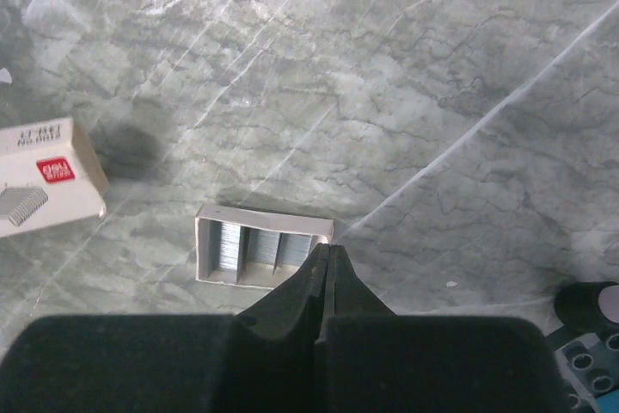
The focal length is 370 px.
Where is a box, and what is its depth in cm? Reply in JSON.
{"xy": [39, 180], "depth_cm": 12.1}
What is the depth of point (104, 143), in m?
0.15
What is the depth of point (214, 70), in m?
0.14
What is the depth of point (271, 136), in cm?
14.7
